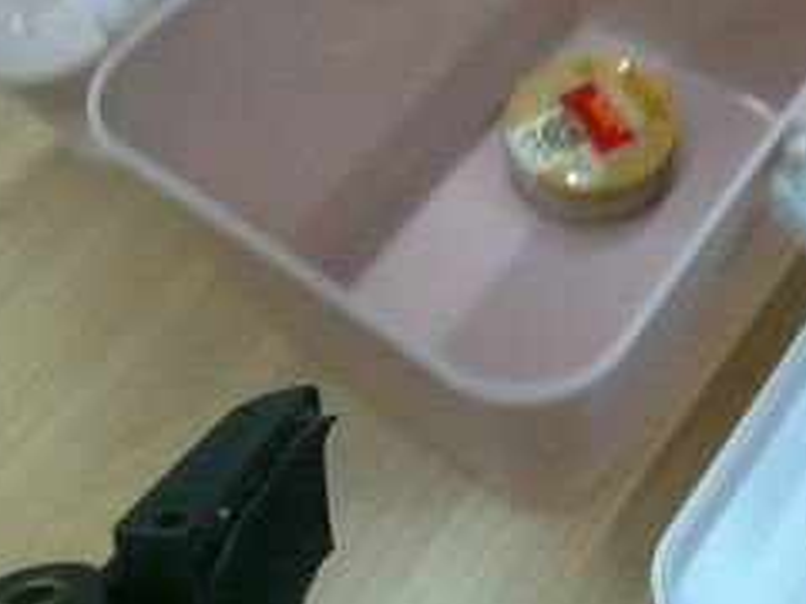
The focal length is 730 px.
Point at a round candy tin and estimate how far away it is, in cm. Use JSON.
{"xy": [589, 119], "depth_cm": 29.0}
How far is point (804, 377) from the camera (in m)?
0.27
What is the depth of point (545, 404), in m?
0.15
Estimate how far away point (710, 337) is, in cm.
28.2
